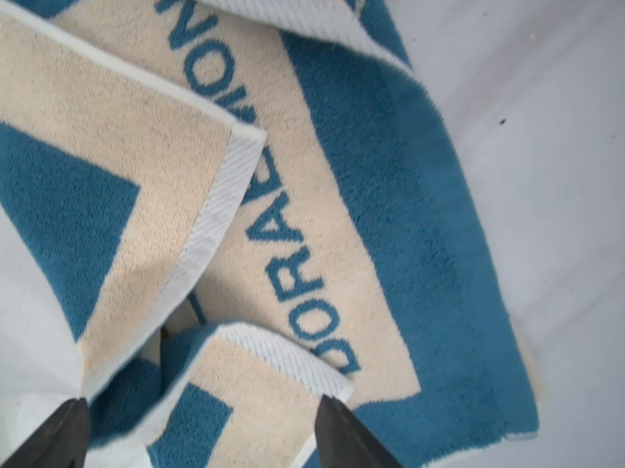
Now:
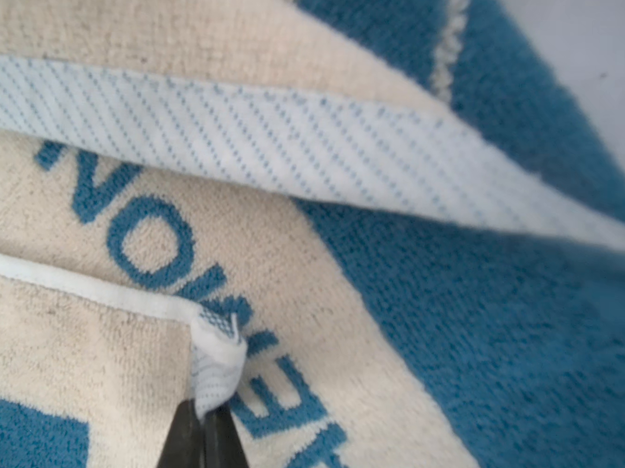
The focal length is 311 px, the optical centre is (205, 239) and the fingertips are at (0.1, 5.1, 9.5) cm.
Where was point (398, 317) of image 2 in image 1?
[324, 125]
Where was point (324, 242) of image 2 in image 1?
[298, 80]
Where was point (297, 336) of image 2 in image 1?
[275, 134]
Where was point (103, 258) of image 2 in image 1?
[178, 72]
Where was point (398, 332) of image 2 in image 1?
[323, 134]
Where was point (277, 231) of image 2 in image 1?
[278, 71]
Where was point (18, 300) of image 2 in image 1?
[126, 90]
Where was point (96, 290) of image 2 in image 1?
[180, 93]
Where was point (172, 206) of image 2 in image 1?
[228, 47]
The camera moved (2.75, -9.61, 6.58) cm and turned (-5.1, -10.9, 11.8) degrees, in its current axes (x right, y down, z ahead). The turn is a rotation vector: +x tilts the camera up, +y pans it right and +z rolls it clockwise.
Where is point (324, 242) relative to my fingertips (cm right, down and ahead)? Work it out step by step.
Match in image 1: (298, 80)
Lens distortion: small, but non-square pixels can throw off triangulation
Depth by eye ≈ 8.1 cm
Right of the camera = (x - centre x) · depth / focal length = (324 - 205) · 8.1 / 311 = 3.1 cm
Down from the camera = (y - centre y) · depth / focal length = (242 - 239) · 8.1 / 311 = 0.1 cm
From the fingertips = (right, down, depth) - fingertips = (3.1, 0.1, 8.1) - (0.1, 5.1, 9.5) = (3.0, -5.0, -1.4) cm
Between the fingers? no
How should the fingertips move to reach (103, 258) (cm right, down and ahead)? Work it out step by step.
Match in image 1: (178, 72)
Lens distortion: small, but non-square pixels can throw off triangulation
Depth by eye ≈ 9.0 cm
Right of the camera = (x - centre x) · depth / focal length = (103 - 205) · 9.0 / 311 = -3.0 cm
Down from the camera = (y - centre y) · depth / focal length = (258 - 239) · 9.0 / 311 = 0.5 cm
From the fingertips = (right, down, depth) - fingertips = (-3.0, 0.5, 9.0) - (0.1, 5.1, 9.5) = (-3.1, -4.6, -0.5) cm
Between the fingers? no
